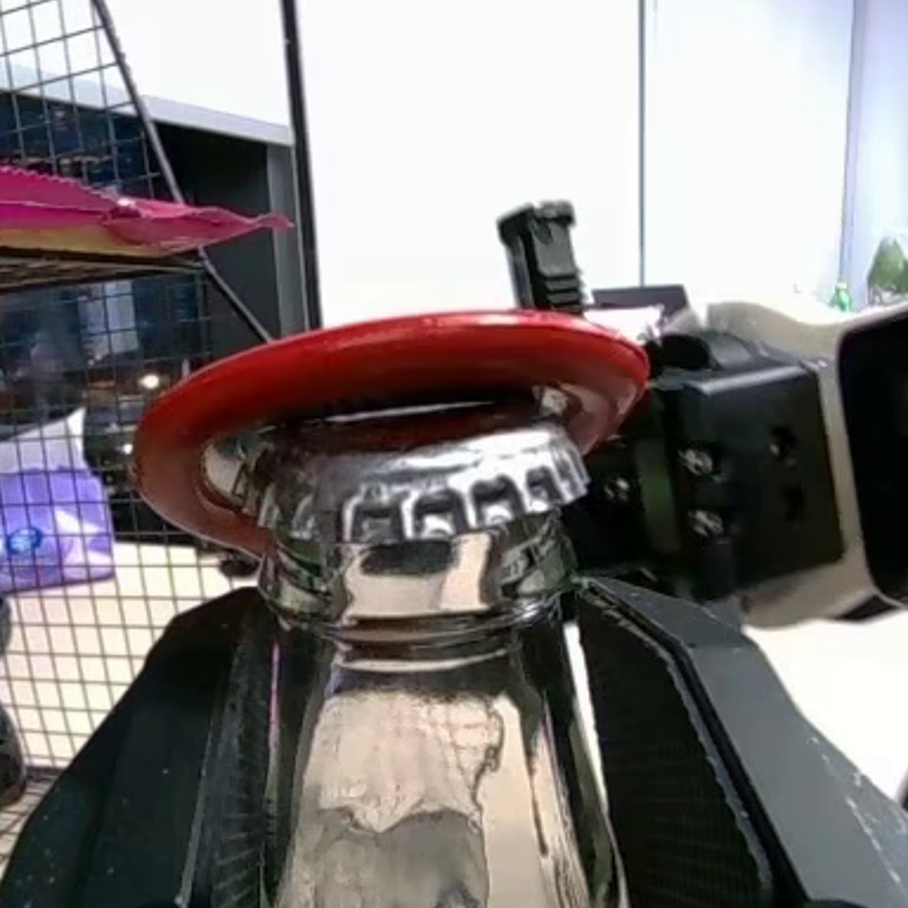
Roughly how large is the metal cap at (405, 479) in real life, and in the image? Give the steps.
True size ≈ 3.0 cm
Edges: (245, 493), (582, 464)
Size in pixels = sqrt((582 - 245)^2 + (493 - 464)^2) = 338 px
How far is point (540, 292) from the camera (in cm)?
17.0
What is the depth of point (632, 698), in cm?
8.5
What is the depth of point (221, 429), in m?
0.077
